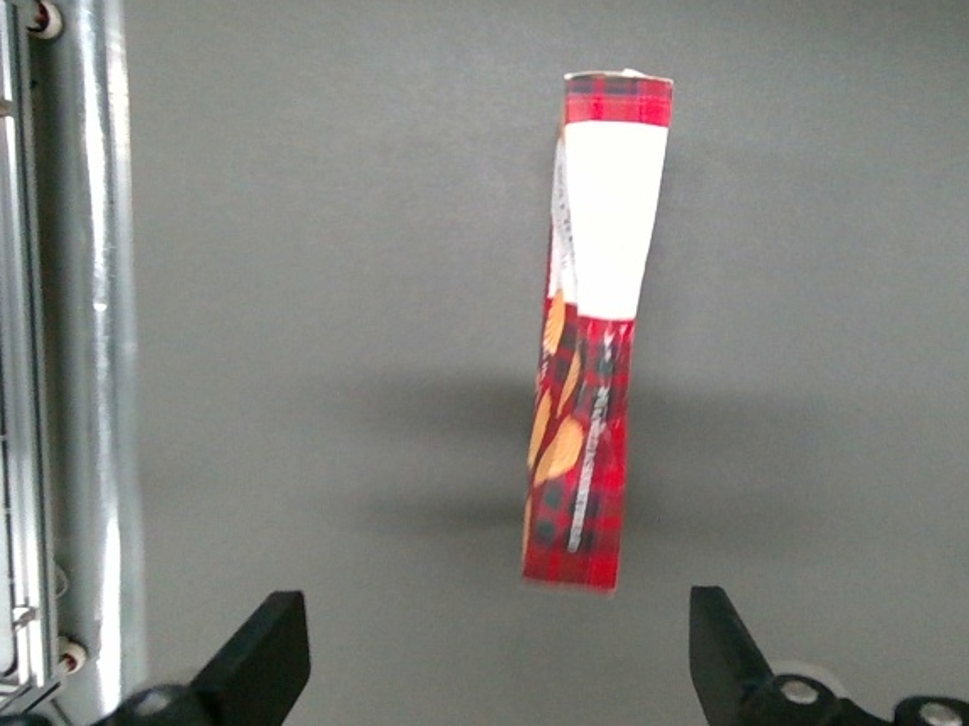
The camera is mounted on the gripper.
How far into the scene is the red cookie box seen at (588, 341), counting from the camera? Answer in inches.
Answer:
It's about 10.6 in away.
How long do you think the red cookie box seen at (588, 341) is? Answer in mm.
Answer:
That's around 209 mm.
